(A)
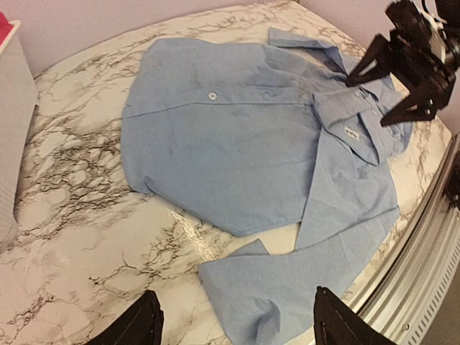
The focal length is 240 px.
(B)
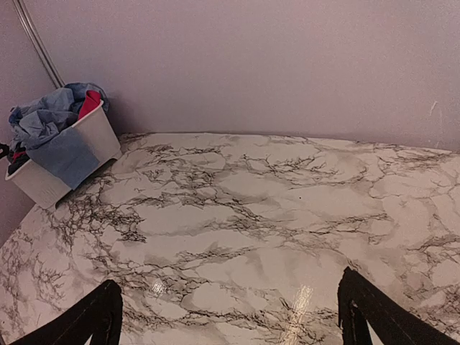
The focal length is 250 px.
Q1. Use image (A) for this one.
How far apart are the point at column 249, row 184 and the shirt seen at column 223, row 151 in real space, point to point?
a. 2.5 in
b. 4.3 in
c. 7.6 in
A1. a. 2.5 in

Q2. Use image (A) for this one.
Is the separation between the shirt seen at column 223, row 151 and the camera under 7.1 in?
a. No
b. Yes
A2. a. No

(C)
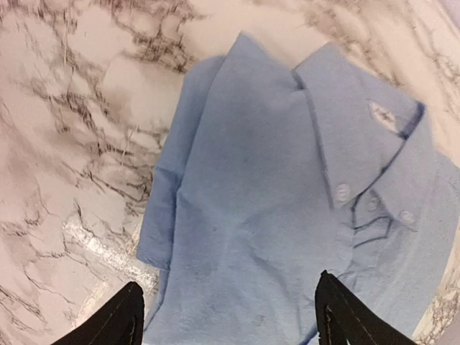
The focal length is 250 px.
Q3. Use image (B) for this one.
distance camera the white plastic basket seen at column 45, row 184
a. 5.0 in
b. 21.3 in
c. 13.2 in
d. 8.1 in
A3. b. 21.3 in

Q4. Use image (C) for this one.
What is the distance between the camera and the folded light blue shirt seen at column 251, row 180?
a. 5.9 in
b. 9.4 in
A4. a. 5.9 in

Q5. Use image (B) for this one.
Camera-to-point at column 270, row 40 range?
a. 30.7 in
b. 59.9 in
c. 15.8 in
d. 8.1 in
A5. c. 15.8 in

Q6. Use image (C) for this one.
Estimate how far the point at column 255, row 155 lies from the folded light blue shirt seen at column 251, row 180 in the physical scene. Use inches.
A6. 0.6 in

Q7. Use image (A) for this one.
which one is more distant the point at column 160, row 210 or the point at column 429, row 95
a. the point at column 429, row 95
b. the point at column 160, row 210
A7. b. the point at column 160, row 210

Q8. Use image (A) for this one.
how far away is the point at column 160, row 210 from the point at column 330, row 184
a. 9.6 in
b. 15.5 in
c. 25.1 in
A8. a. 9.6 in

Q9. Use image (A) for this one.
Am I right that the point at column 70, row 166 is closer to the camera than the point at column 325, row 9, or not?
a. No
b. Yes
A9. b. Yes

